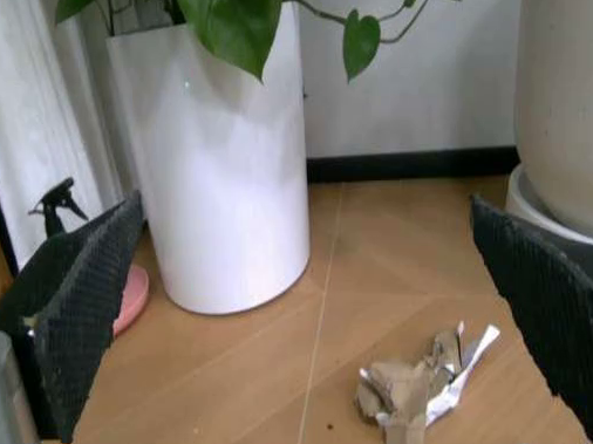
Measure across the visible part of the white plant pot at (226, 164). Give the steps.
Actual size ≈ 32.7 cm
Edge pixels: (139, 181), (303, 150)
Size in pixels = √((303 − 139)² + (181 − 150)²) = 167 px
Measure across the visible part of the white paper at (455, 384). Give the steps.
Actual size ≈ 15.5 cm
Edge pixels: (426, 426), (496, 328)
Size in pixels = √((496 − 426)² + (426 − 328)²) = 120 px
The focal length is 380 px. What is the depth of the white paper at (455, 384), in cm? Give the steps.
Distance = focal length × actual size / size in pixels = 380 × 15.5 / 120 = 49.1 cm
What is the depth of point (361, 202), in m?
1.04
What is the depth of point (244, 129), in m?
0.65
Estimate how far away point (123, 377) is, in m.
0.67
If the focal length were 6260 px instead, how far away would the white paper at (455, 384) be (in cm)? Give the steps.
Distance = focal length × actual size / size in pixels = 6260 × 15.5 / 120 = 808.6 cm
